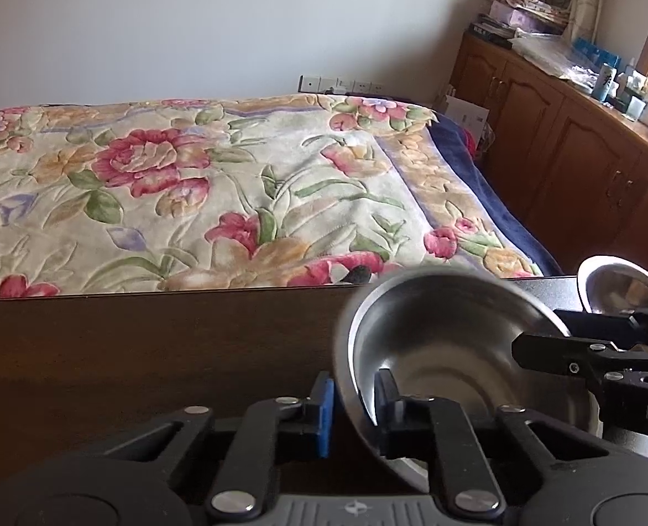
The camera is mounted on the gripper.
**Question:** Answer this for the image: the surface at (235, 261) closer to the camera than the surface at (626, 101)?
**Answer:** yes

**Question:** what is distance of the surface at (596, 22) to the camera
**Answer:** roughly 129.1 centimeters

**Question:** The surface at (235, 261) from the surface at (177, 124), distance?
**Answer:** roughly 50.9 centimeters

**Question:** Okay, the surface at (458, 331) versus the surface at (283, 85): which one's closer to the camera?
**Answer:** the surface at (458, 331)

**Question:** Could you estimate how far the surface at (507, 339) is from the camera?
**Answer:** roughly 19.5 centimeters

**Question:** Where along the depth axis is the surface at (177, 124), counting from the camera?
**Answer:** roughly 94.3 centimeters

